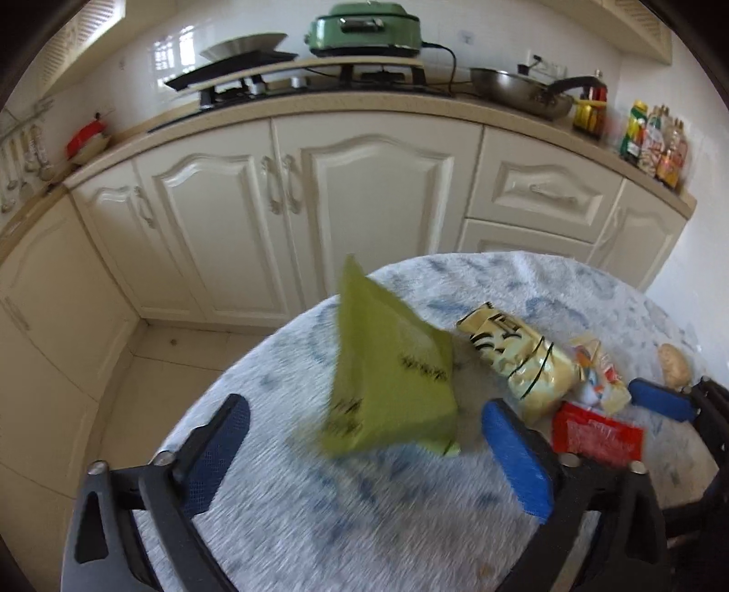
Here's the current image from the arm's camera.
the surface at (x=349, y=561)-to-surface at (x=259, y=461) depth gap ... 1.1 inches
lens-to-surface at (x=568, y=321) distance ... 6.4 inches
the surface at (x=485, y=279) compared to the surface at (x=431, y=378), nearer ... the surface at (x=431, y=378)
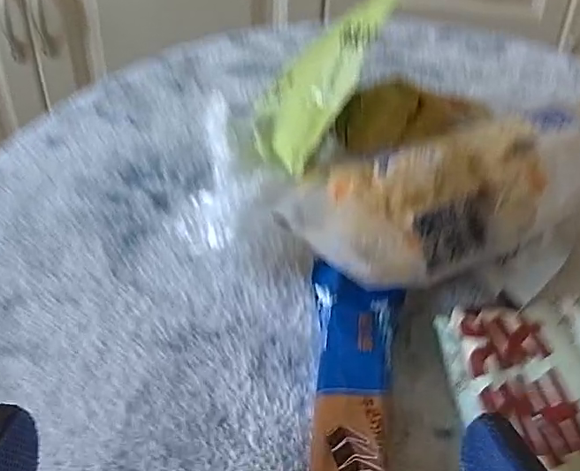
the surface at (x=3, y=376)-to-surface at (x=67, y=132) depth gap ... 3.9 inches
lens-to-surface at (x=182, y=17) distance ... 28.4 inches
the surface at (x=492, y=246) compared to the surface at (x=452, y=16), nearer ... the surface at (x=492, y=246)
